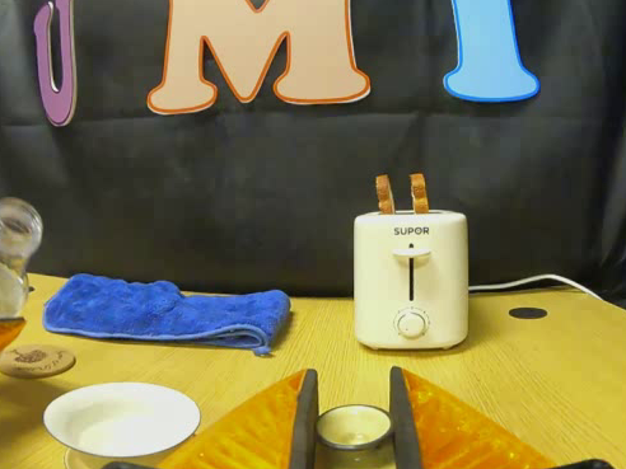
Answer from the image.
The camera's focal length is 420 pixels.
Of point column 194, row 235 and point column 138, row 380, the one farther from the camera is point column 194, row 235.
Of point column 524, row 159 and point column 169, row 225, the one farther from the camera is point column 169, row 225.
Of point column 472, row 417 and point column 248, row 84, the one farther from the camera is point column 248, row 84.
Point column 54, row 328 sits 46.3 cm from the camera.
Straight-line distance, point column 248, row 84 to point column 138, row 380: 52.8 cm.
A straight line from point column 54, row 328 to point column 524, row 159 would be 76.8 cm long.
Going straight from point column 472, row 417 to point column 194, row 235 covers 66.2 cm.
